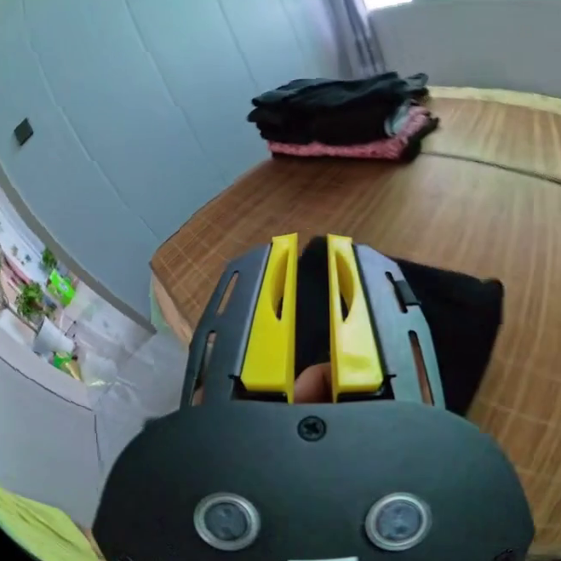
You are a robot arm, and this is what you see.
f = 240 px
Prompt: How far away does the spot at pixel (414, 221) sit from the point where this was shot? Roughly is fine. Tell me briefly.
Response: The spot at pixel (414, 221) has a depth from the camera of 41 centimeters.

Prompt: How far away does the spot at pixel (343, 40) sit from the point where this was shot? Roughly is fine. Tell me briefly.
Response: The spot at pixel (343, 40) has a depth from the camera of 128 centimeters.

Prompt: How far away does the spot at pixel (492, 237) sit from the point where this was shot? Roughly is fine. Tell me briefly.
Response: The spot at pixel (492, 237) has a depth from the camera of 30 centimeters.

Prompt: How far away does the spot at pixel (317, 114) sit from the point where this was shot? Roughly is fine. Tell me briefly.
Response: The spot at pixel (317, 114) has a depth from the camera of 55 centimeters.

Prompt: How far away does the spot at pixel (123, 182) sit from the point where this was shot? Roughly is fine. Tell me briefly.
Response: The spot at pixel (123, 182) has a depth from the camera of 101 centimeters.

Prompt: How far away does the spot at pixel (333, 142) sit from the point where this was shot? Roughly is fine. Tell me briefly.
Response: The spot at pixel (333, 142) has a depth from the camera of 60 centimeters.

